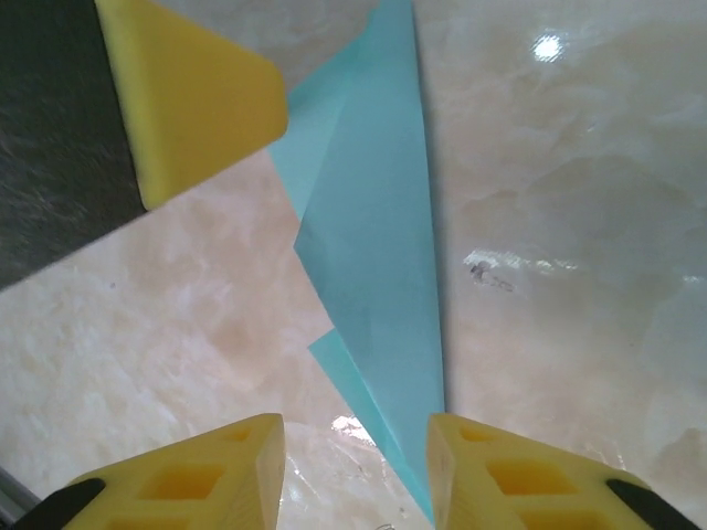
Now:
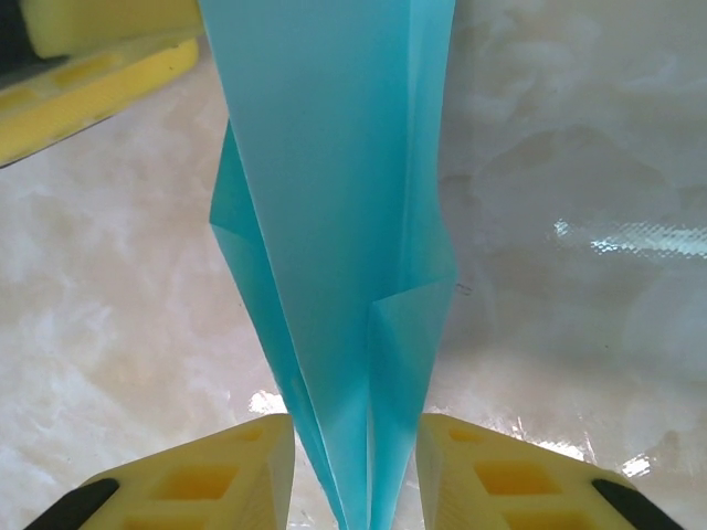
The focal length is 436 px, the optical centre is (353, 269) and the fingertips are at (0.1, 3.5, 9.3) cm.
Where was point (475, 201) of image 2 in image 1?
[520, 213]
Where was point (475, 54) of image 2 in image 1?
[527, 95]
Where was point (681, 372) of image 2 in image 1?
[700, 374]
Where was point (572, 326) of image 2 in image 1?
[601, 324]
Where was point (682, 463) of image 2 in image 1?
[701, 460]
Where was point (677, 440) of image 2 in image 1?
[697, 437]
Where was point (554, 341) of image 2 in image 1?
[583, 337]
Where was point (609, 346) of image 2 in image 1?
[633, 345]
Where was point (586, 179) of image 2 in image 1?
[618, 197]
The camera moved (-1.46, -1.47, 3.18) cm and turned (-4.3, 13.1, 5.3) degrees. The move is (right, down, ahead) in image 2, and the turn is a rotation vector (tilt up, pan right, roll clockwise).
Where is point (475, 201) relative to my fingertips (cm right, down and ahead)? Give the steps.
Match in image 1: (520, 213)
Lens distortion: small
With the camera's turn undone = (520, 213) rotated by (4.3, -13.1, -5.3) degrees = (408, 173)
Parallax in x = 408 - 475 = -67 px
Pixels from centre = 408 - 353 = 55 px
Depth = (focal length · move right - pixels from centre · move ahead) / parallax = (436 · (-1.46) - 55 · 3.18) / (-67) = (-636.56 - 174.9) / (-67) = -811.46 / (-67) = 12.1 cm
Right of the camera = (x - centre x) · depth / focal length = (475 - 353) · 12.1 / 436 = 3.4 cm
Down from the camera = (y - centre y) · depth / focal length = (201 - 269) · 12.1 / 436 = -1.9 cm
Offset = (right, down, depth) - fingertips = (3.4, -1.9, 12.1) - (0.1, 3.5, 9.3) = (3.3, -5.4, 2.8) cm
Between the fingers? no
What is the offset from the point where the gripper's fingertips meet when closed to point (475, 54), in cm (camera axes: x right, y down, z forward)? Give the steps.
Match in image 1: (527, 95)
Lens distortion: small
With the camera's turn undone = (527, 95) rotated by (4.3, -13.1, -5.3) degrees = (406, 57)
Parallax in x = 406 - 475 = -69 px
Pixels from centre = 406 - 353 = 53 px
Depth = (focal length · move right - pixels from centre · move ahead) / parallax = (436 · (-1.46) - 53 · 3.18) / (-69) = (-636.56 - 168.54) / (-69) = -805.1 / (-69) = 11.7 cm
Right of the camera = (x - centre x) · depth / focal length = (475 - 353) · 11.7 / 436 = 3.3 cm
Down from the camera = (y - centre y) · depth / focal length = (54 - 269) · 11.7 / 436 = -5.8 cm
Offset = (right, down, depth) - fingertips = (3.3, -5.8, 11.7) - (0.1, 3.5, 9.3) = (3.2, -9.3, 2.4) cm
Between the fingers? no
